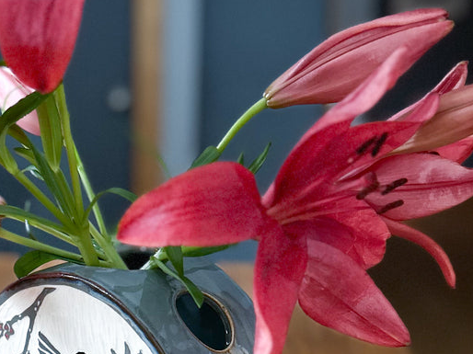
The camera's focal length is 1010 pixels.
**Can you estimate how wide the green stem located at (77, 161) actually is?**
0.6cm.

